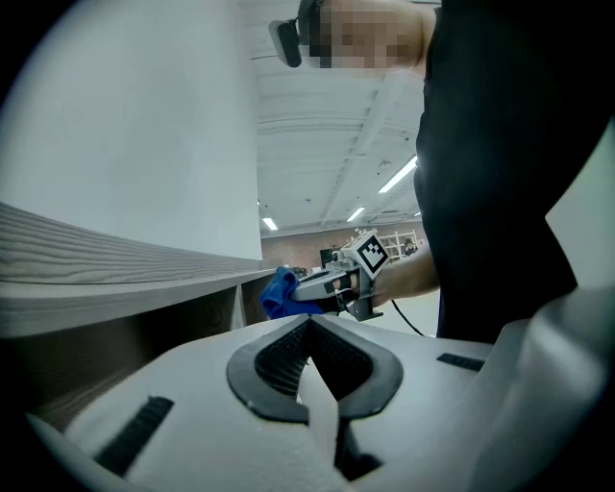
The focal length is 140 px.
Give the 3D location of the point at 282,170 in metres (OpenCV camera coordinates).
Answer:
(-0.452, -1.327, 2.320)

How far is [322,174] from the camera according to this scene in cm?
256.8

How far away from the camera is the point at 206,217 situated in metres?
0.333

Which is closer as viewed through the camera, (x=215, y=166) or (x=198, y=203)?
(x=198, y=203)

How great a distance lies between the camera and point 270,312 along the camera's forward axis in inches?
8.06

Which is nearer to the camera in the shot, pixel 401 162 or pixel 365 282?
pixel 365 282

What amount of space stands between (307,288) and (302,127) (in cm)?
210.9

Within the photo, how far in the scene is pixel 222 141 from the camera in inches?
16.63

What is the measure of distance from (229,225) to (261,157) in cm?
202.6

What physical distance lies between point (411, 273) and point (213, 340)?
0.334m

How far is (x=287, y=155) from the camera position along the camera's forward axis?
2.014 m

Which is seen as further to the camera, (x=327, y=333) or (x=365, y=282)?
(x=365, y=282)

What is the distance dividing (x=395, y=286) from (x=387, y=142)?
263.5cm

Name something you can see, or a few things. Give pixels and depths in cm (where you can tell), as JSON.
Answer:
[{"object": "cloth", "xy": [280, 292], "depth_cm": 20.8}, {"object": "shelf", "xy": [115, 273]}]

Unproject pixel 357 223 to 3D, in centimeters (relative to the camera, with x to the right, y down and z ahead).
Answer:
(153.1, -73.7, 437.0)

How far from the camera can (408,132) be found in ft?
5.340

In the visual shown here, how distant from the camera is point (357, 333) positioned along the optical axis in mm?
76

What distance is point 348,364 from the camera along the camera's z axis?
2.58 inches
